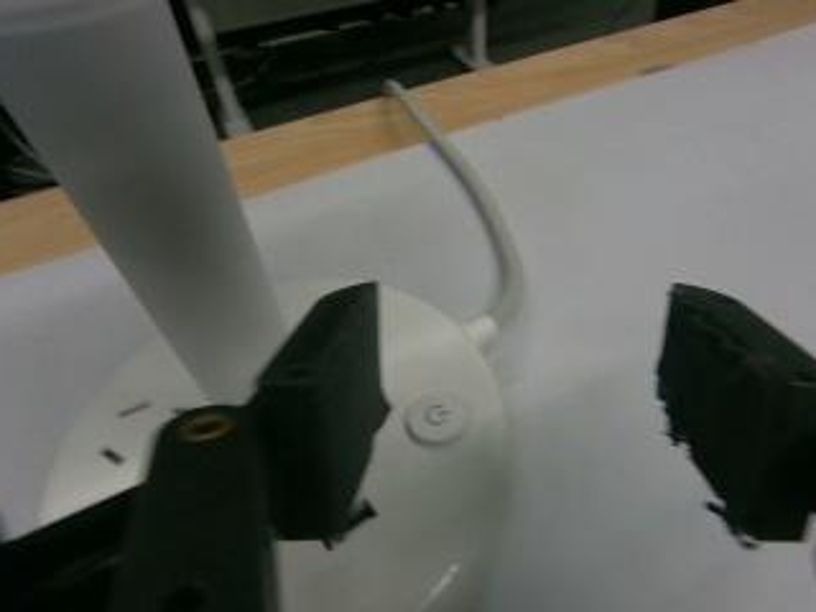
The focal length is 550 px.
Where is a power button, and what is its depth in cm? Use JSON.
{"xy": [437, 416], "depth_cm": 14.1}
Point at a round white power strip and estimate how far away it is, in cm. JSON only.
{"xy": [409, 564], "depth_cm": 11.9}
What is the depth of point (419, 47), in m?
1.715
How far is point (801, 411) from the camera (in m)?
0.070
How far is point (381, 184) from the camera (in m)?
0.260
